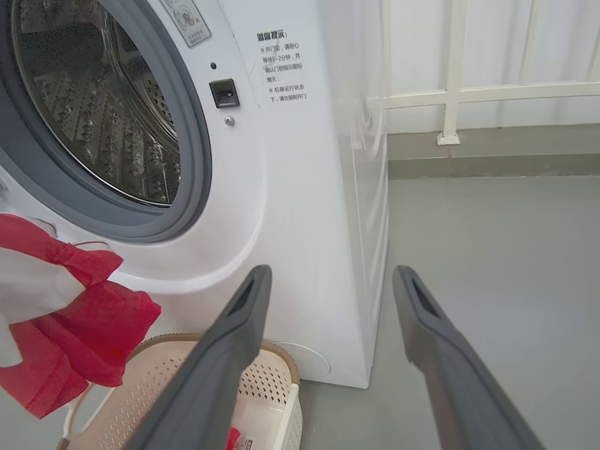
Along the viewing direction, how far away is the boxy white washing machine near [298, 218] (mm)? ~313mm
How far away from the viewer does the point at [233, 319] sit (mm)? ~83mm
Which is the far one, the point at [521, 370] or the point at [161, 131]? the point at [161, 131]
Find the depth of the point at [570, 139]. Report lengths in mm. ~974mm
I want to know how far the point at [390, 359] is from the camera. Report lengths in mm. ~539mm
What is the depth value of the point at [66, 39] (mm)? ~586mm
